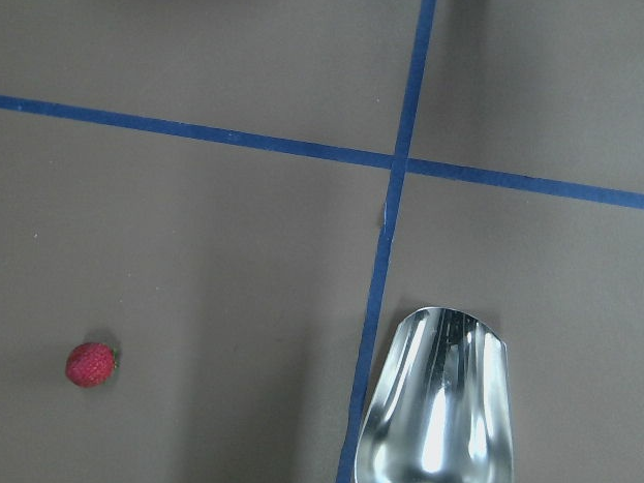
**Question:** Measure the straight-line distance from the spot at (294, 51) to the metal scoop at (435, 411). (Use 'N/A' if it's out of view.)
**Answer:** Approximately 26.5 cm.

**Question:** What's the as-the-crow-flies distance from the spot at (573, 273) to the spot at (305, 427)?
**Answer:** The distance is about 21.4 cm.

